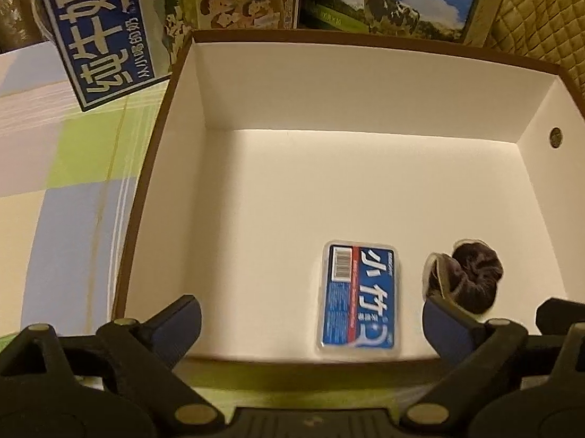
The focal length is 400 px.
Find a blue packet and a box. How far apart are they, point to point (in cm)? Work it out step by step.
Blue packet: at (358, 298), depth ≈ 26.7 cm
Box: at (554, 105), depth ≈ 33.1 cm
Offset across the image ≈ 26.4 cm
Depth offset = 33.1 - 26.7 = 6.4 cm
Distance = √(offset across the image² + depth offset²) = √(26.4² + 6.4²) = 27.2 cm
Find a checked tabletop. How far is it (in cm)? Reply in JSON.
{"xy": [4, 166], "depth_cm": 33.9}
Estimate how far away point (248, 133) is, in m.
0.383
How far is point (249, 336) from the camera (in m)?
0.278
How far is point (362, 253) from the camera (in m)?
0.287
